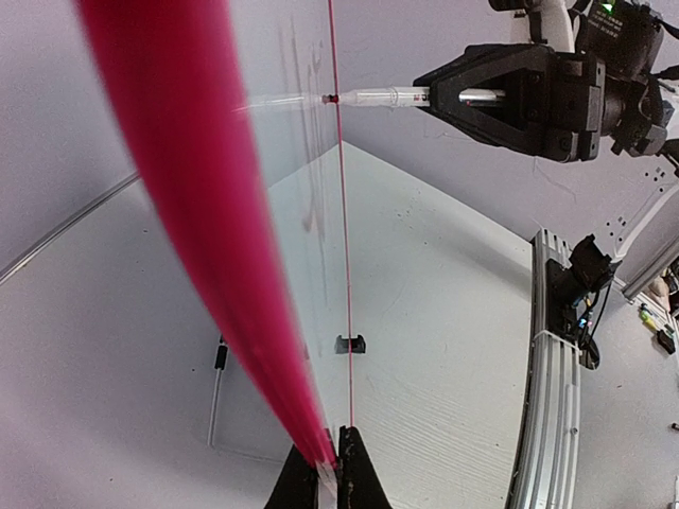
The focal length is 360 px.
What's the camera's distance to the spot at pixel <613, 40>? No need to be exact.
The spot at pixel <613, 40> sits about 0.18 metres away.
Can you tell if the spot at pixel <471, 299> is more than 0.81 metres away from the camera? Write 1 for yes and 0 for no.
0
how far away is the spot at pixel <589, 203> from the camera in this shot
No need to be exact.
Approximately 0.58 metres.
Compute the depth of the spot at pixel <119, 403> in camera coordinates. No need to be exact.
I'd say 0.31 metres.
